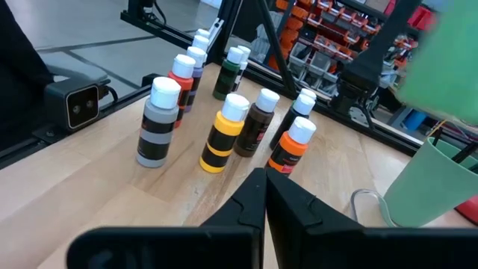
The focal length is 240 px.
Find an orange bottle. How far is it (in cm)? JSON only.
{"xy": [180, 74], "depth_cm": 30.5}
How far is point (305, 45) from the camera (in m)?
2.207
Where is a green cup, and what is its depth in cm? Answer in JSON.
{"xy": [435, 183], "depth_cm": 30.7}
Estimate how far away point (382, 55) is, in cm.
52.9
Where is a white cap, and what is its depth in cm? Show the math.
Pixel: (166, 88)
Endpoints: (162, 107), (168, 77)
Size in the image = sqrt((168 - 162)^2 + (107 - 77)^2) = 31 px
Real size ≈ 3.0 cm
Depth = focal length * real size / size in the image = 240 * 3.0 / 31 = 23.2 cm
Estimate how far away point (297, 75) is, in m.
2.215
